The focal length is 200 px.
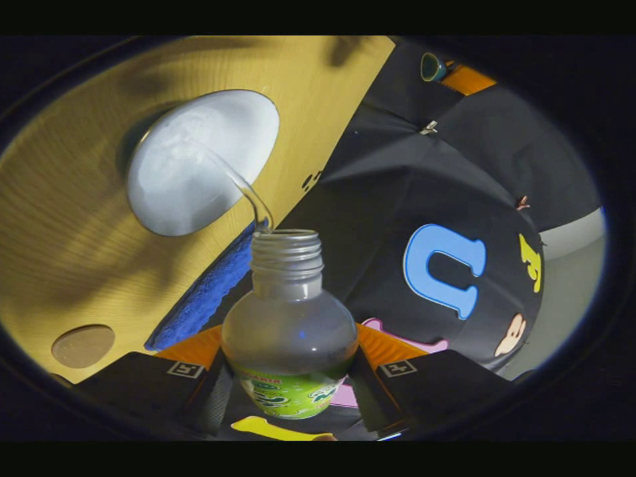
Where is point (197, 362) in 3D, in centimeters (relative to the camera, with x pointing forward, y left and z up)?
(6.4, 5.6, -6.8)

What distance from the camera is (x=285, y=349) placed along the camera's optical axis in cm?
7.1

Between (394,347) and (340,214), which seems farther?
(340,214)

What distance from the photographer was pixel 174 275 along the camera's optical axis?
0.168m

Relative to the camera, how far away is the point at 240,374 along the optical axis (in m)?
0.076

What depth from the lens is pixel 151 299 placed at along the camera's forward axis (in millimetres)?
140

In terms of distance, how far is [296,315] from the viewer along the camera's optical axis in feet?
0.261

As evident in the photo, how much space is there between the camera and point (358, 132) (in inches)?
22.05

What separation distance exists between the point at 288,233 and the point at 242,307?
0.149 feet

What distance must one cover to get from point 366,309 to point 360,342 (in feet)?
1.168

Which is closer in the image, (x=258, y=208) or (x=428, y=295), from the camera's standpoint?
(x=258, y=208)

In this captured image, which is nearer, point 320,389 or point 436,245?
point 320,389

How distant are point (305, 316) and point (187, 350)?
71 millimetres

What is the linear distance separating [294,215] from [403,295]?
1.216 feet

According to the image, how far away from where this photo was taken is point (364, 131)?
557mm

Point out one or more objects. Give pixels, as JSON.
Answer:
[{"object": "white-lined round teacup", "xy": [195, 165]}, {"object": "round brown coaster", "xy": [83, 346]}, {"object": "clear plastic water bottle", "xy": [288, 331]}]

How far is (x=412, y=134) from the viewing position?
20.82 inches

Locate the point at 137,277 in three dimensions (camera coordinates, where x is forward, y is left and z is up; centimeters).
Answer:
(10.8, 14.5, -3.2)
